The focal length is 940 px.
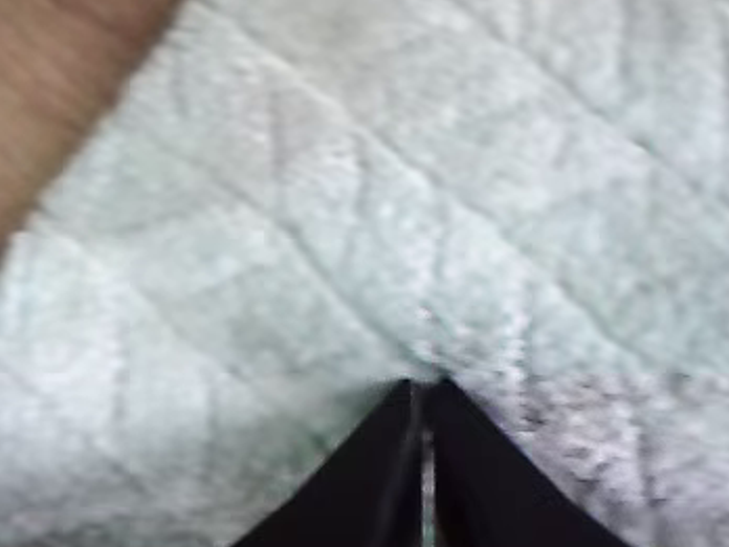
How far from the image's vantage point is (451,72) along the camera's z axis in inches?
5.18

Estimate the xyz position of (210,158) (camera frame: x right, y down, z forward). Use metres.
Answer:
(-0.023, -0.017, 0.144)

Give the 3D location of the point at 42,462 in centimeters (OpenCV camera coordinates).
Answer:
(-4.9, 2.9, 15.1)

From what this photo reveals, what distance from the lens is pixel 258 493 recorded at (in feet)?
0.460

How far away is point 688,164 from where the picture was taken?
0.393 ft

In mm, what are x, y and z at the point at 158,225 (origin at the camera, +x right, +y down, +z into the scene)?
(-31, -7, 147)

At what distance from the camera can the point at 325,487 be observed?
9.9cm

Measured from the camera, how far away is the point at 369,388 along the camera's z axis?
0.133 meters

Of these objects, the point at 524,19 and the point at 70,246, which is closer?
the point at 524,19

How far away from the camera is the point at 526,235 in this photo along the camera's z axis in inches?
4.95

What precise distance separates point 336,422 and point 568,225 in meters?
0.043

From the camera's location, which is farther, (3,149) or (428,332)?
(3,149)

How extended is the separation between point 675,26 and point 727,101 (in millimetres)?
12

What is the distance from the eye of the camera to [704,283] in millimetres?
117

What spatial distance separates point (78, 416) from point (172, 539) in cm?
2.4

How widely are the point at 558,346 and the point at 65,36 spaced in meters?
0.109

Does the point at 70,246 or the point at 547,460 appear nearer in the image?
the point at 547,460

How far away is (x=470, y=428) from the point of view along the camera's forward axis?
0.113 meters

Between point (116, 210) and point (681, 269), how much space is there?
85mm

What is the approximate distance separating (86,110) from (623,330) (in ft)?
0.343

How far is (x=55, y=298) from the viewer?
0.152 metres

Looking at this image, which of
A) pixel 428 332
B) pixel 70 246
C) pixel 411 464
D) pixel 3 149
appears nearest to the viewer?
pixel 411 464

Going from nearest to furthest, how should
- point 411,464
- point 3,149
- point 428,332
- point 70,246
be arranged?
1. point 411,464
2. point 428,332
3. point 70,246
4. point 3,149
